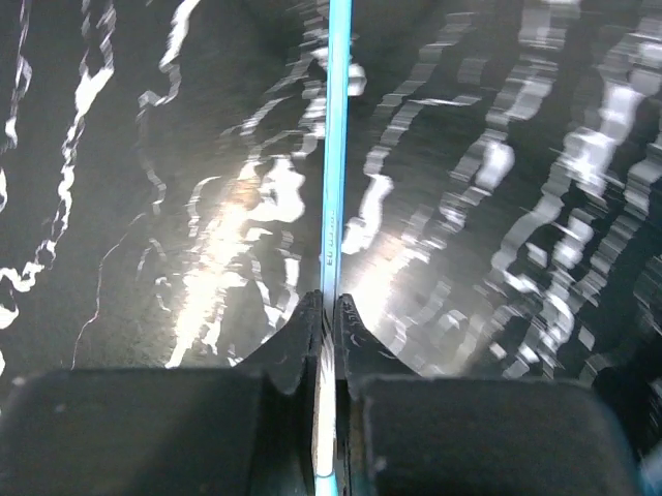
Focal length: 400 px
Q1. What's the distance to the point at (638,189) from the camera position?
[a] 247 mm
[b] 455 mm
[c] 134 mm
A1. a

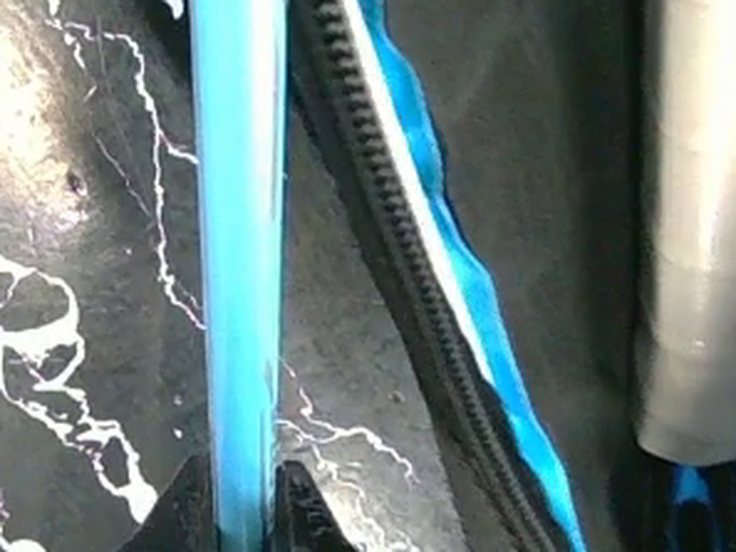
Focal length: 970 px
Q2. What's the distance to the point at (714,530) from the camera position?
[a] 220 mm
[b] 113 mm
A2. a

